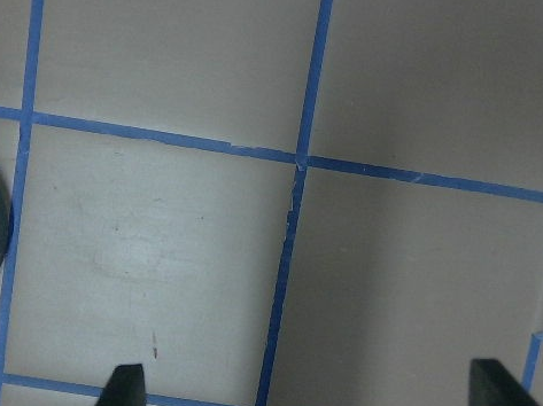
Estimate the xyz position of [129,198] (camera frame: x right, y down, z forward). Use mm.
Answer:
(-124, -4, 463)

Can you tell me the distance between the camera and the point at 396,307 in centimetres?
48.7

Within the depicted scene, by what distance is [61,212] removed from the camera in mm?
463

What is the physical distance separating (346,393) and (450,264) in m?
0.153

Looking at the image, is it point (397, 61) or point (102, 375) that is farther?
point (102, 375)

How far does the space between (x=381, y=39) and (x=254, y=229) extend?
19.8 centimetres

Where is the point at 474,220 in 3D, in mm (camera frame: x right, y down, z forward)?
(181, 16, 477)

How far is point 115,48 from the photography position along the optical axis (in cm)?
44.2

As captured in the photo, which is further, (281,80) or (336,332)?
(336,332)

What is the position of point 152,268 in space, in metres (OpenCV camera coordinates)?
(-0.106, 0.059, 0.473)

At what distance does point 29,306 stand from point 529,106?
476mm

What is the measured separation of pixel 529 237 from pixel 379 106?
0.597 ft

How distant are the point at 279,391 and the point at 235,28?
12.90 inches

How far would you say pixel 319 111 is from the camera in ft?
1.498

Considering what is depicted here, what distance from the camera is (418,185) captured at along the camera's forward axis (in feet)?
1.542

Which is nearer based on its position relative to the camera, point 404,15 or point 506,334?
point 404,15

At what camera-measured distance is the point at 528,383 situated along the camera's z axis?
0.504 metres

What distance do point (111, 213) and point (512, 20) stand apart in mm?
384

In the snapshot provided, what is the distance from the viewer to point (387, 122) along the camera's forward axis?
1.510 feet

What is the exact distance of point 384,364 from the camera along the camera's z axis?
1.625 feet

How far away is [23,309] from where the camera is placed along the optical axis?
475 mm
